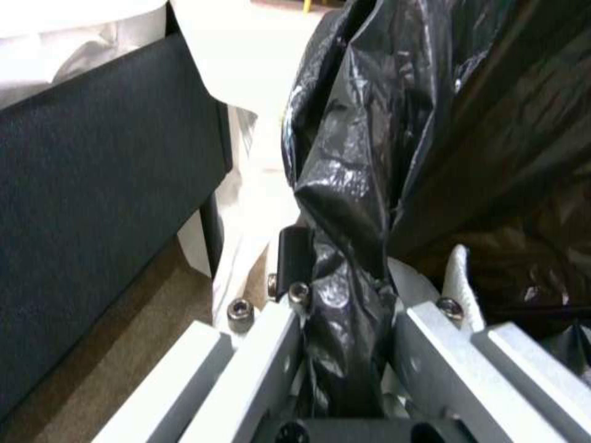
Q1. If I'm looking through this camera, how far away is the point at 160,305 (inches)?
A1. 19.6 inches

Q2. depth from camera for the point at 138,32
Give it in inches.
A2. 9.8 inches

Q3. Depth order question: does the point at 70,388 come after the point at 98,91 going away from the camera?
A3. yes

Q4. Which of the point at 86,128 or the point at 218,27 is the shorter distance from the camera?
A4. the point at 86,128

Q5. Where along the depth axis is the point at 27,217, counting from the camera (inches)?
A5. 8.0 inches

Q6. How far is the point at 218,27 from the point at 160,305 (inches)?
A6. 14.4 inches

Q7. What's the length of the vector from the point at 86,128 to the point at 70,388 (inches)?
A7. 13.3 inches

